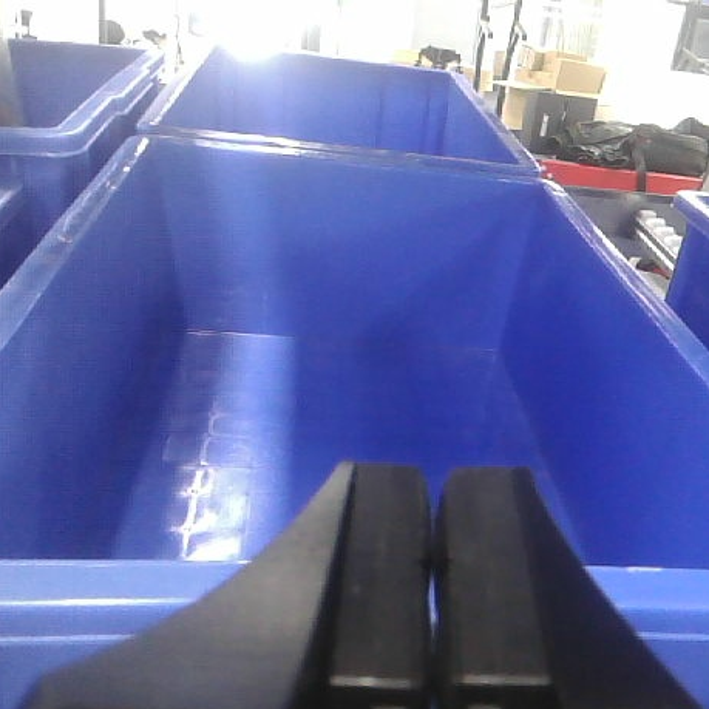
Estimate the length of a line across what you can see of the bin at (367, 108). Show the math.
Actual size ≈ 33.8 cm
Endpoints: (168, 87), (500, 123)
Apparent size = sqrt((500 - 168)^2 + (123 - 87)^2) = 334 px
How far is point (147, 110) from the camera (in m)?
0.667
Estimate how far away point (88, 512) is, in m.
0.437
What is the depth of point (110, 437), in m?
0.480
